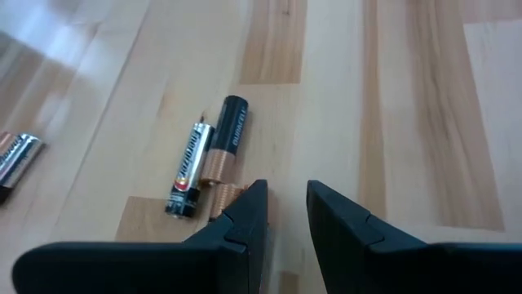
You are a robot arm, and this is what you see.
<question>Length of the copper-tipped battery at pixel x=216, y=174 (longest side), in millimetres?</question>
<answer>Best guess, 48 mm.</answer>
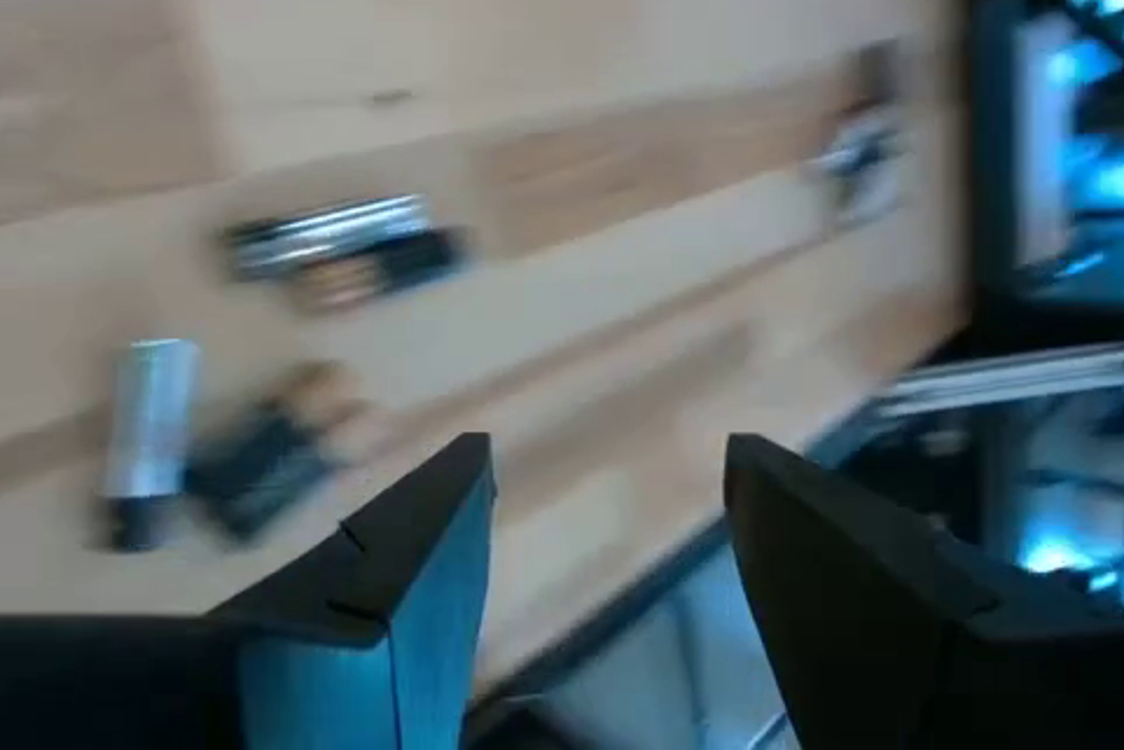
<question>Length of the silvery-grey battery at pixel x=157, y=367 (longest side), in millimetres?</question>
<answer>Best guess, 53 mm.</answer>
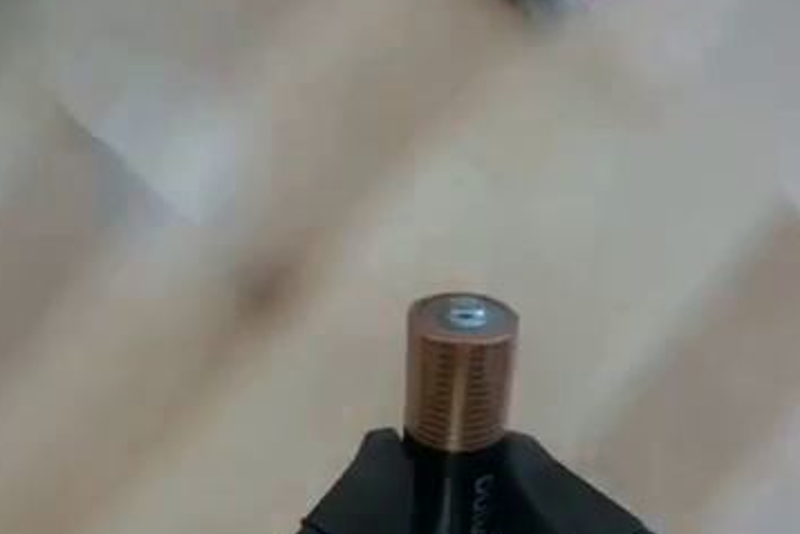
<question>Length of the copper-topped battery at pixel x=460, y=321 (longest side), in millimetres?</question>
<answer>Best guess, 21 mm.</answer>
